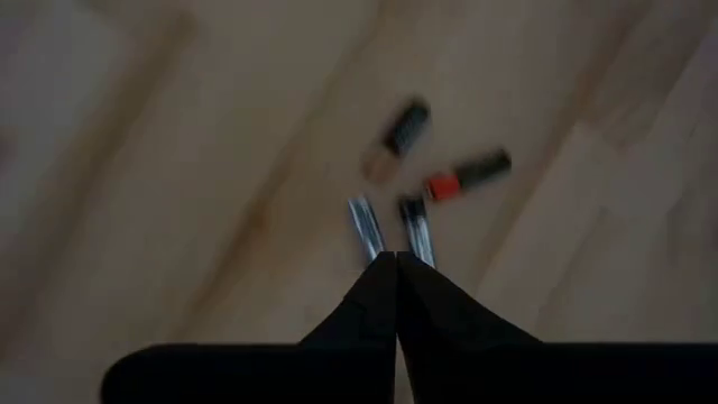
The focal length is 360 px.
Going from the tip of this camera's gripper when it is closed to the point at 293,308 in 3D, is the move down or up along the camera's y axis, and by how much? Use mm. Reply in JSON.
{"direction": "down", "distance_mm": 37}

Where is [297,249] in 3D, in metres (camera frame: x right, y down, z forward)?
(-0.034, 0.024, 0.196)

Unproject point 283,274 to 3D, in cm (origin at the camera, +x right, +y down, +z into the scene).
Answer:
(-4.2, 3.7, 19.5)

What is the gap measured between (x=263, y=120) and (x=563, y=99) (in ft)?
0.576

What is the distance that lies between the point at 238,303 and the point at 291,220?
52mm

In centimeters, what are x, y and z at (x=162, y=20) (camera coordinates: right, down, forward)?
(-9.7, -9.0, 17.5)

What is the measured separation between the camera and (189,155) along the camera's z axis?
0.597ft

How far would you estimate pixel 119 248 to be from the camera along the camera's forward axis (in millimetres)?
180

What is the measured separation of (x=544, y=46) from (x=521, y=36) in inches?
0.64

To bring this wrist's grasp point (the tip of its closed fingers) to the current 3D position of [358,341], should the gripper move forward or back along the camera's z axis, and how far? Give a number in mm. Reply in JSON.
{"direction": "back", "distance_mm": 52}

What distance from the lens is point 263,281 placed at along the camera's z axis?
0.194 m

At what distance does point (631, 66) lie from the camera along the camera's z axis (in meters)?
0.222

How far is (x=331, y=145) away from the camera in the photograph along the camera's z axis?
0.637 ft

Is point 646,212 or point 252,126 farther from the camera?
point 646,212

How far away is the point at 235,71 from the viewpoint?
0.183 m

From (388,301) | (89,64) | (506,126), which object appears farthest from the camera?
(506,126)

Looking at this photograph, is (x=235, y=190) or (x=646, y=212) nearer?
(x=235, y=190)

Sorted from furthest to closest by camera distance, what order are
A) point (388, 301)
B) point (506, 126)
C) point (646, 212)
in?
1. point (646, 212)
2. point (506, 126)
3. point (388, 301)

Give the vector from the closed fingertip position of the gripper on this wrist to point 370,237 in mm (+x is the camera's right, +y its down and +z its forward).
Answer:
(-5, -1, 92)

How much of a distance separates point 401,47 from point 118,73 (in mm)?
142

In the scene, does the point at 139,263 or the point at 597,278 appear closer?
the point at 139,263

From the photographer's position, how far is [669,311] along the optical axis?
243mm

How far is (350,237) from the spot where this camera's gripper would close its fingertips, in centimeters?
9.2

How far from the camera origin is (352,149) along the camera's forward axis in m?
0.196

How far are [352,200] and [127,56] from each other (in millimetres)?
131

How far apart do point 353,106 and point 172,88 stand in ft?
0.299

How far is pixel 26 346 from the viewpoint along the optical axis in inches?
6.91
